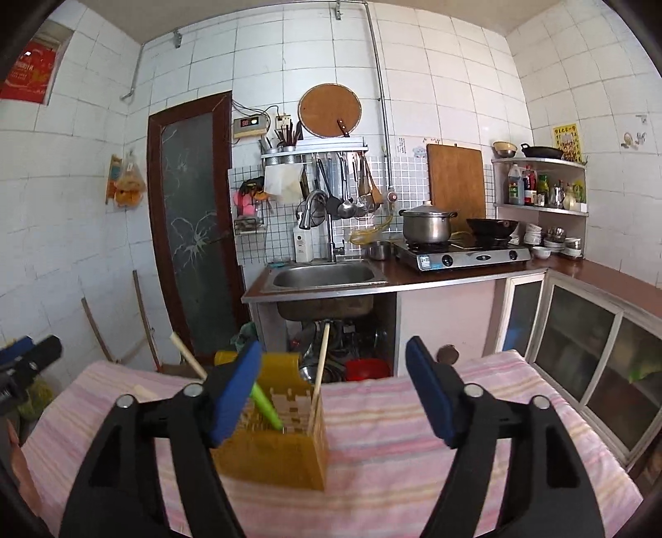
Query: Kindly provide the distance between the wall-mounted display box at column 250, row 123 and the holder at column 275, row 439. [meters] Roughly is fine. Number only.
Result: 1.53
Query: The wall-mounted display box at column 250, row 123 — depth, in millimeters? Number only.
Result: 1258
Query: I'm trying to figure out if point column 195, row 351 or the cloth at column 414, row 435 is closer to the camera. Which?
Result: cloth at column 414, row 435
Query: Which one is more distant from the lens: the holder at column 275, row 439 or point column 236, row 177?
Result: point column 236, row 177
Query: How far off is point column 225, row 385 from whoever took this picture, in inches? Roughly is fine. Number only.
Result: 3
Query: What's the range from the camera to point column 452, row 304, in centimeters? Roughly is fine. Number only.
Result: 106
